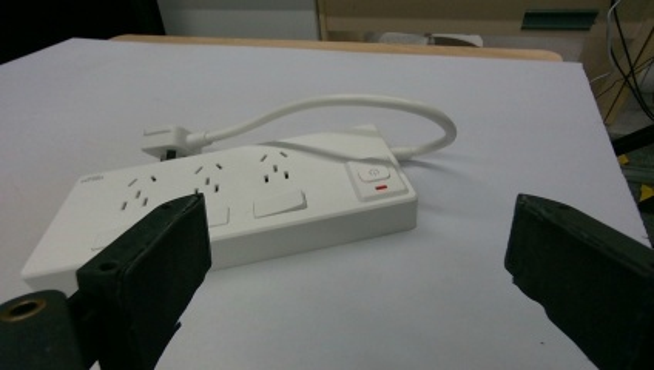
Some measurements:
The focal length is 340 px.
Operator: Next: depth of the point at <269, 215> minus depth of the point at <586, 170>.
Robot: -3.9 centimeters
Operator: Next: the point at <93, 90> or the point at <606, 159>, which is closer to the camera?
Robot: The point at <606, 159>
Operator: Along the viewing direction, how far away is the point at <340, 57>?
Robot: 42.2 centimeters
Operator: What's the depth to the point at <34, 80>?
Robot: 46.7 centimeters
